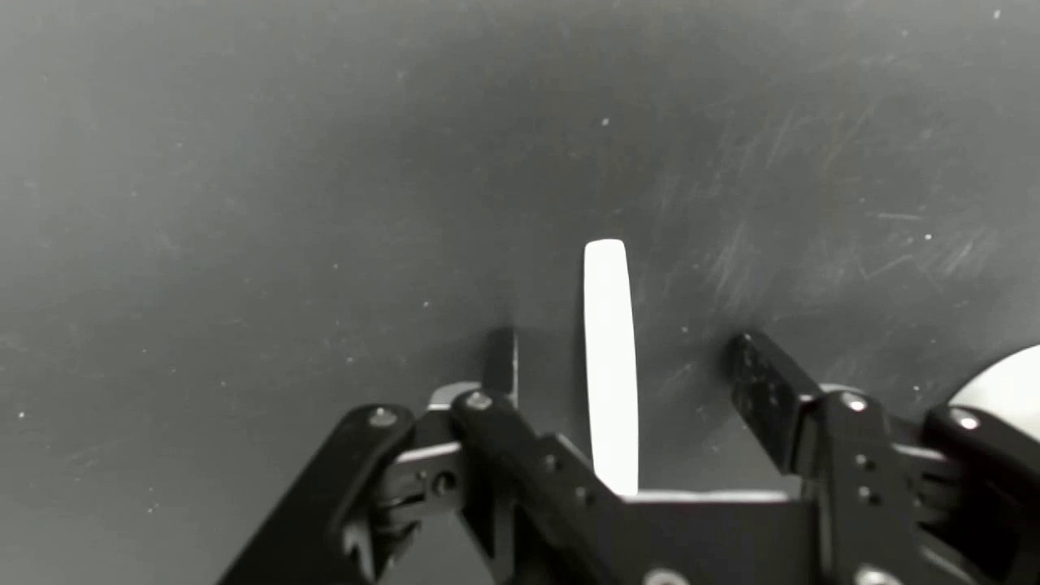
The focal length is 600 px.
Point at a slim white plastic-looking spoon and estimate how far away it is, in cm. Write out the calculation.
Position in the image: (608, 297)
Endpoints: (587, 368), (635, 366)
Size in the image = sqrt((635 - 587)^2 + (368 - 366)^2) = 48 px
Real size: about 1.4 cm
Depth = focal length * real size / size in the image = 600 * 1.4 / 48 = 17.5 cm
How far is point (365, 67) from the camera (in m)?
0.136
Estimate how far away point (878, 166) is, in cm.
14.7
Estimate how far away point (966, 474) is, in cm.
10.9
